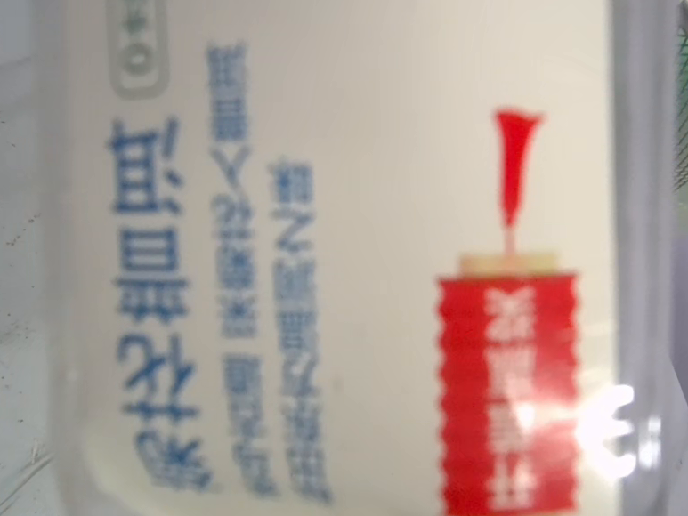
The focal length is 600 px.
Tell me how far into the scene the spot at [464, 176] sits, measured from the camera.
1.7 inches.

Checking: how far is the spot at [484, 44] from my camera right now?
The depth is 1.7 inches.

How much distance separates the camera from the spot at [682, 429]?
It's about 24.7 inches away.

how far the spot at [464, 176] from the spot at [538, 3]
Just about 0.5 inches.

